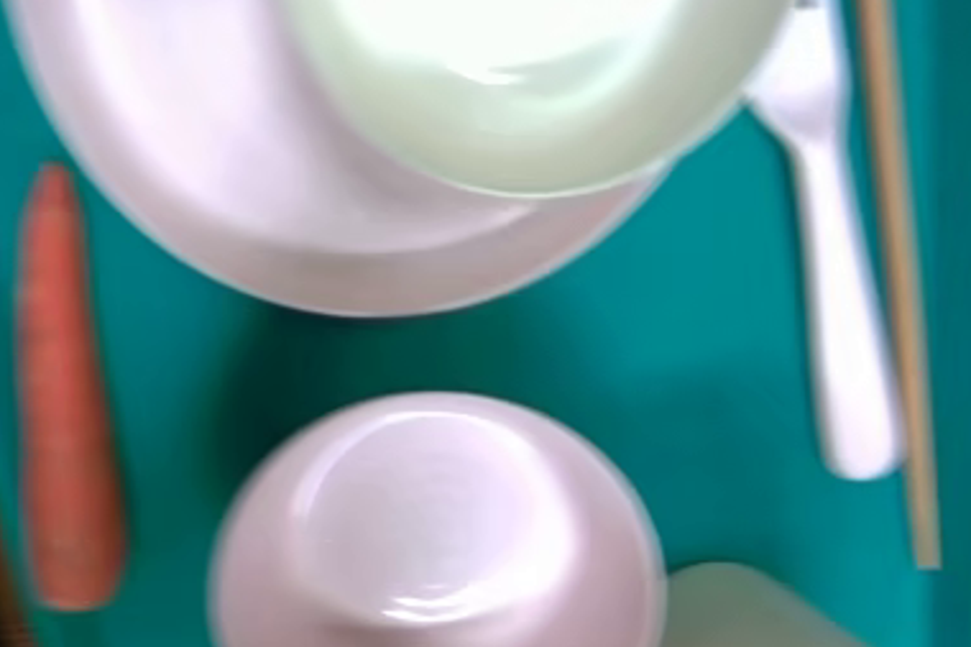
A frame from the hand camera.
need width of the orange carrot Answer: Around 2.3cm.
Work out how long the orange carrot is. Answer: Around 12.8cm.
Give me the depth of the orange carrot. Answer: Around 24.1cm.
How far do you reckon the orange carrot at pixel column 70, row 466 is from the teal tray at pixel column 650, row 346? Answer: Around 17.5cm.
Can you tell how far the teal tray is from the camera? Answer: Around 24.9cm.
